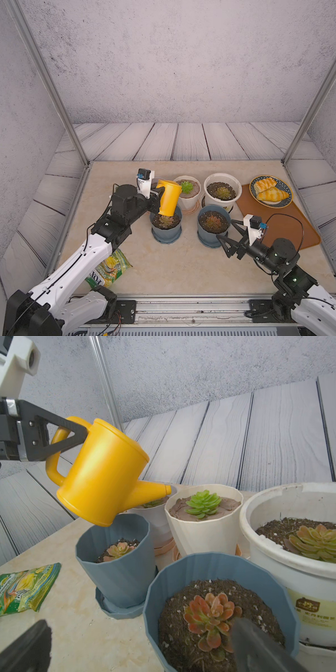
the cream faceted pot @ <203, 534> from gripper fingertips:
8.7 in
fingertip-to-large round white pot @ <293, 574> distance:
6.9 in
